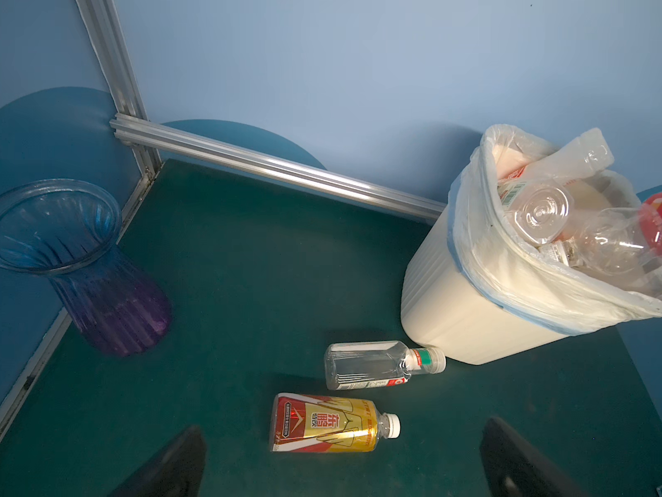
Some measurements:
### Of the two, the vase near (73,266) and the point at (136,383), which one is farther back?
That would be the point at (136,383).

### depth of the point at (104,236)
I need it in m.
I'd estimate 0.286 m.

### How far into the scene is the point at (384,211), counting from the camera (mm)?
Estimated at 675 mm.

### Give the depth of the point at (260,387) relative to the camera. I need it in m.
It's roughly 0.409 m from the lens.

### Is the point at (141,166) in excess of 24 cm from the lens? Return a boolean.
True

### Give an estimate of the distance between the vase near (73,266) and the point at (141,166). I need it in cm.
My estimate is 38.0 cm.

